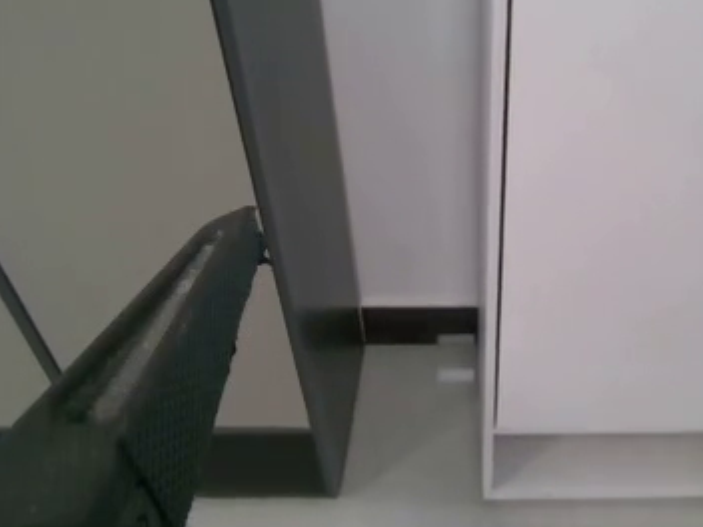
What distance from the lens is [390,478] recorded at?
0.772 metres

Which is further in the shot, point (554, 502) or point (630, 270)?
point (554, 502)

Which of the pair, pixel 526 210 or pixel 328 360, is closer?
pixel 526 210

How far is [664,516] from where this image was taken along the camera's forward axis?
2.280 ft

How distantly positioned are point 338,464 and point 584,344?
324 millimetres

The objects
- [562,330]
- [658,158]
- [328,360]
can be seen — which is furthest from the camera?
[328,360]

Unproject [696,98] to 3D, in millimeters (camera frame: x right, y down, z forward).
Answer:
(232, -112, 414)

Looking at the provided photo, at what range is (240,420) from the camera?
67.1cm

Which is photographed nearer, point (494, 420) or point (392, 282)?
point (494, 420)

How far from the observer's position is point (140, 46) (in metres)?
0.443

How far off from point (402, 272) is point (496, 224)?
1.197 ft

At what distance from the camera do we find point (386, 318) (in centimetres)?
90.0

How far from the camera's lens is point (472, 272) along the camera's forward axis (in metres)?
0.838

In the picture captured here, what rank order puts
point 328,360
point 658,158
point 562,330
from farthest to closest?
point 328,360, point 562,330, point 658,158

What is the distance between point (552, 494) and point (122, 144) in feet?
1.867

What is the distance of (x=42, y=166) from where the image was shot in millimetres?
512

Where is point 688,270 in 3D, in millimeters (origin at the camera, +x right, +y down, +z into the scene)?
(270, 6, 496)

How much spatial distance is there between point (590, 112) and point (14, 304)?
0.495m

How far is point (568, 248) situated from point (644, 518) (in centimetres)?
38.9

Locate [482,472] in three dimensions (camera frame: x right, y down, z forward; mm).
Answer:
(152, 246, 762)

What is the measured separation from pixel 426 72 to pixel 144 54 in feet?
1.075

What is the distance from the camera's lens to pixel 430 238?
0.815 meters

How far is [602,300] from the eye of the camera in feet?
1.739
